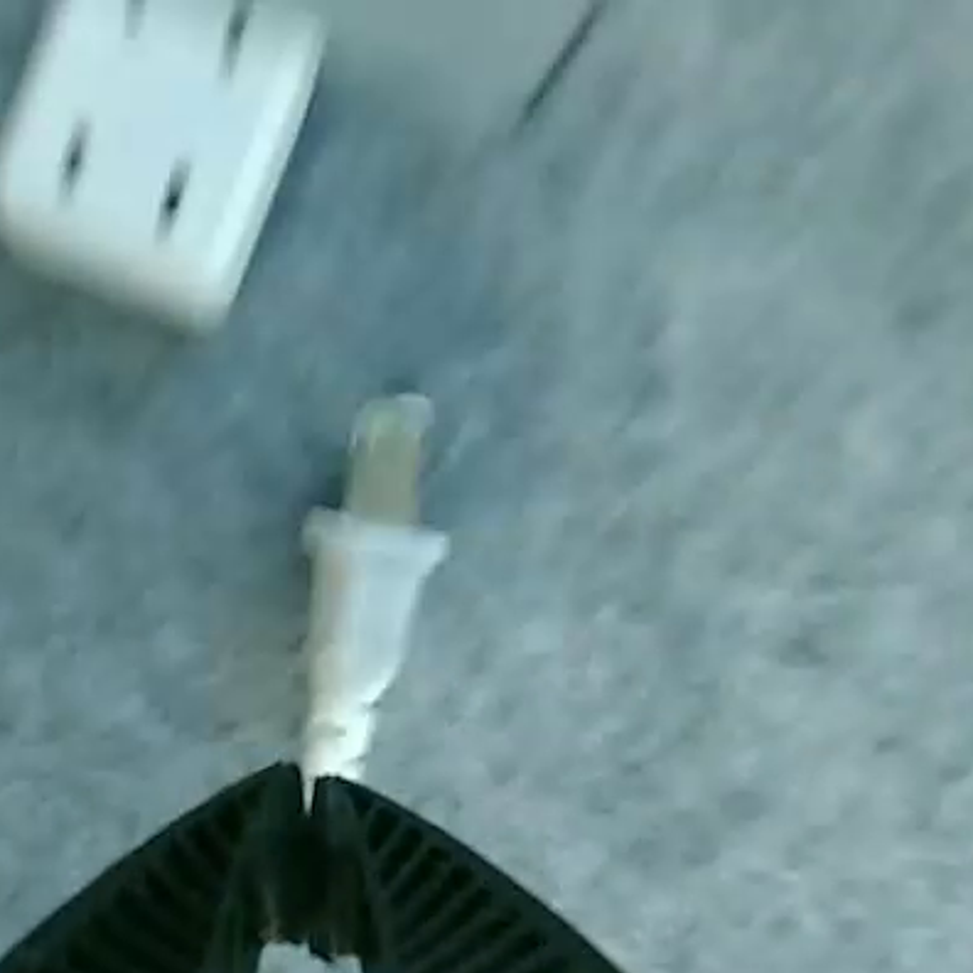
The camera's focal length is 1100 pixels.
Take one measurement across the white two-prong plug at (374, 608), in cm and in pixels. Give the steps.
Real size ≈ 4.8 cm
Opposite edges: (373, 729), (377, 400)
Size in pixels = √((377 - 373)² + (729 - 400)²) = 329 px
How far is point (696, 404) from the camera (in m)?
0.17
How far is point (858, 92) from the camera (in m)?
0.17
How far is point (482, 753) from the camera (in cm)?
16.3
